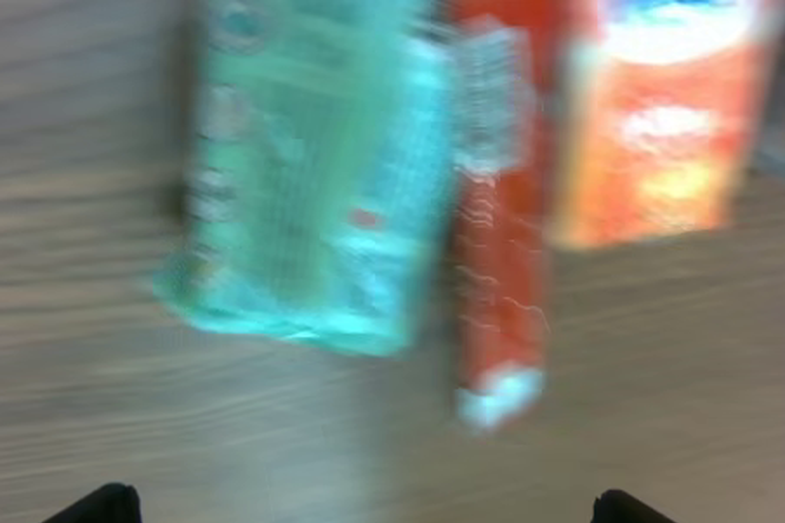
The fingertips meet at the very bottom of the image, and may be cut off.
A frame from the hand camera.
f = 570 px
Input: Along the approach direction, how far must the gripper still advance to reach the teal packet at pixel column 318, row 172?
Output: Around 0.070 meters
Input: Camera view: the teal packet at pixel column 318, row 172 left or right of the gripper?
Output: Left
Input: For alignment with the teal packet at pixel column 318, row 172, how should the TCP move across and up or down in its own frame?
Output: 0.013 meters left and 0.044 meters up
